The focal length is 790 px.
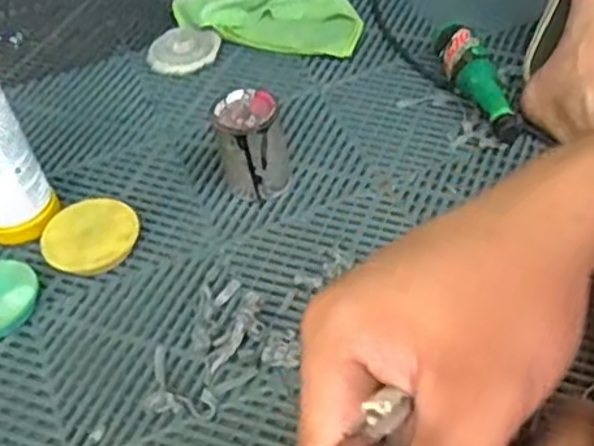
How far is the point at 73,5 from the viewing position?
1.224 m

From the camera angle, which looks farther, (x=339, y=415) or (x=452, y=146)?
(x=452, y=146)

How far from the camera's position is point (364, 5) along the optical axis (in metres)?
1.121

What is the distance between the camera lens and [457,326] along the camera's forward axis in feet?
0.737

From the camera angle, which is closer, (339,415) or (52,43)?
(339,415)

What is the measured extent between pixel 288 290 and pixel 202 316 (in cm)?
8.7

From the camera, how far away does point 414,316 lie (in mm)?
228

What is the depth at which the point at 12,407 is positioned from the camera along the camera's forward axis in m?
0.755

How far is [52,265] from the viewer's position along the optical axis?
847 mm

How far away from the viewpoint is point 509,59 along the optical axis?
1.011 meters

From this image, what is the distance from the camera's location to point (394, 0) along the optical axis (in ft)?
3.671

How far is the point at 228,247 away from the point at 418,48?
1.281ft

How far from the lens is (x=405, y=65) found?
3.376ft

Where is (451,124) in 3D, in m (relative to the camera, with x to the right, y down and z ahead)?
(0.185, -0.116, 0.936)

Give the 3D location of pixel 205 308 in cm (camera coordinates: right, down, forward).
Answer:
(-8.8, 8.5, 79.5)

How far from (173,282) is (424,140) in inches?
13.07

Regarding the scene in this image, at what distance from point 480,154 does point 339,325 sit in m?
0.701

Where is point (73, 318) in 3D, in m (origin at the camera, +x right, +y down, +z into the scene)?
(-0.218, 0.096, 0.814)

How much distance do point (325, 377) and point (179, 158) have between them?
761 mm

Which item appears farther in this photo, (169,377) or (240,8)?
(240,8)

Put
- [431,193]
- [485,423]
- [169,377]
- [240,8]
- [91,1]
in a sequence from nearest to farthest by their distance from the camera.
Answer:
[485,423]
[169,377]
[431,193]
[240,8]
[91,1]

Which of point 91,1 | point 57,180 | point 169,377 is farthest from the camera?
point 91,1

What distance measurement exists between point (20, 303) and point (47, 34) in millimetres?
510
